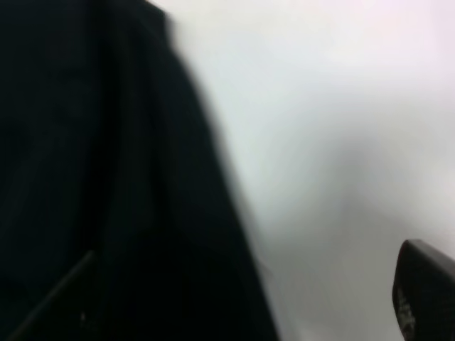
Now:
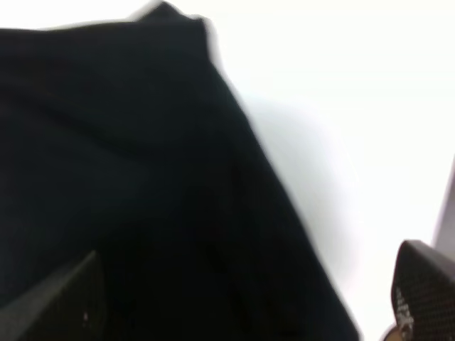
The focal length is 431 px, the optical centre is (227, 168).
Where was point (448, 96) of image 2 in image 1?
out of view
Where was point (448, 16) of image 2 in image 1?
out of view
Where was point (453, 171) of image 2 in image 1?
out of view
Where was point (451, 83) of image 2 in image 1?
out of view
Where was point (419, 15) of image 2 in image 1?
out of view
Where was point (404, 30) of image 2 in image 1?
out of view
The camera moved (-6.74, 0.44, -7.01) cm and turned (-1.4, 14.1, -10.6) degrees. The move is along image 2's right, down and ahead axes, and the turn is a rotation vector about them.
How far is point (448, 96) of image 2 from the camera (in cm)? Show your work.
Match in image 1: out of view, so can't triangulate
Estimated depth ≈ 35.5 cm
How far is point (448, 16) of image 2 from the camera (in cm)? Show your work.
Match in image 1: out of view, so can't triangulate
Estimated depth ≈ 35.3 cm
